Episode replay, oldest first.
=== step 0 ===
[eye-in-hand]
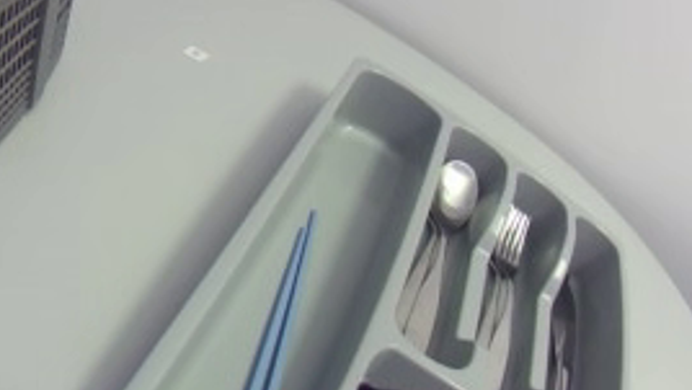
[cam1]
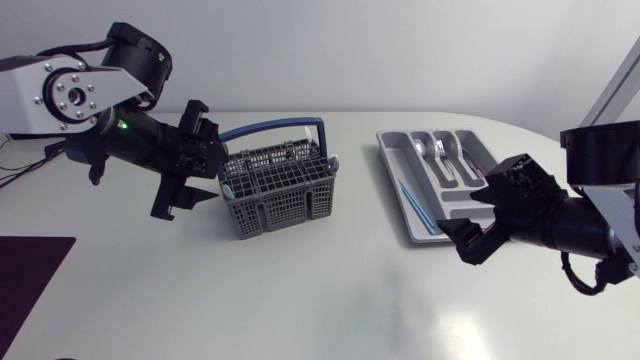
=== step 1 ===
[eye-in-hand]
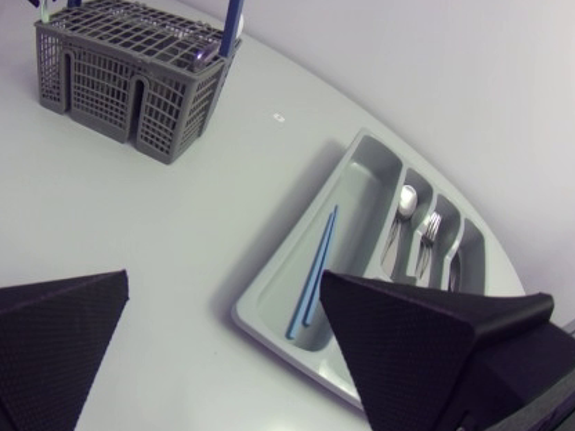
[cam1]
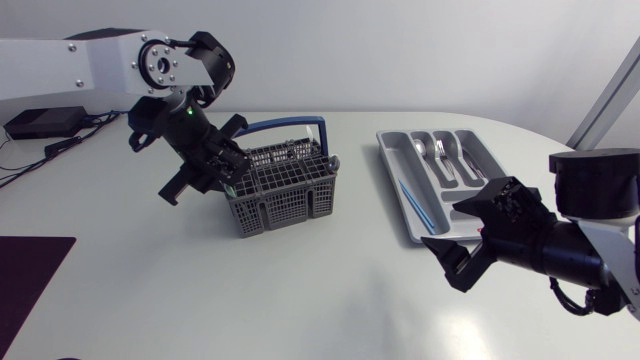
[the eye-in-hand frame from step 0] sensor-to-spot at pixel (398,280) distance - 12.7 inches
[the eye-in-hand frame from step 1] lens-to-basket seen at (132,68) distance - 9.6 inches
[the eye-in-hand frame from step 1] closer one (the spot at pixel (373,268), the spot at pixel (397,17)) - the spot at pixel (373,268)
